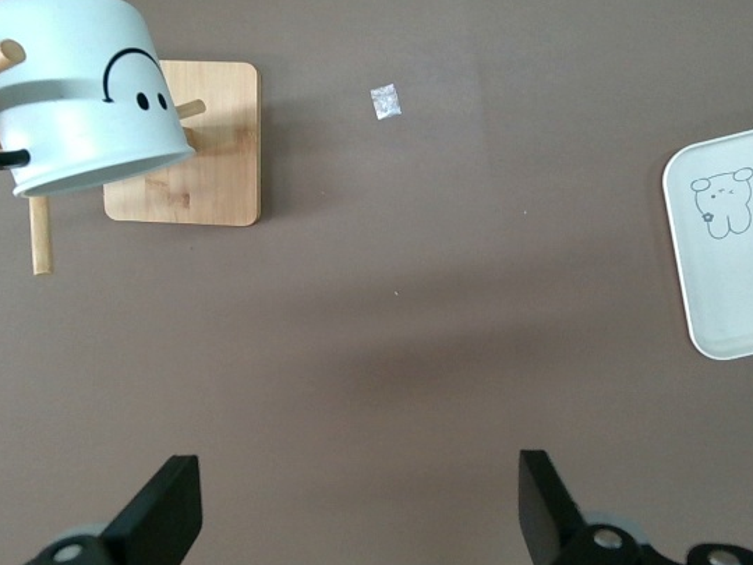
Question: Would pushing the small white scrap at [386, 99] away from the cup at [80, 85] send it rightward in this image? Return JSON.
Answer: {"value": "yes"}

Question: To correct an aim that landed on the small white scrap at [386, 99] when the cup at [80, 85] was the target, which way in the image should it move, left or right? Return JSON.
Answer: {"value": "left"}

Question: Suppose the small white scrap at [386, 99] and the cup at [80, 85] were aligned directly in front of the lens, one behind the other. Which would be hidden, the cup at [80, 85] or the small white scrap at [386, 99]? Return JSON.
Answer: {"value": "the small white scrap"}

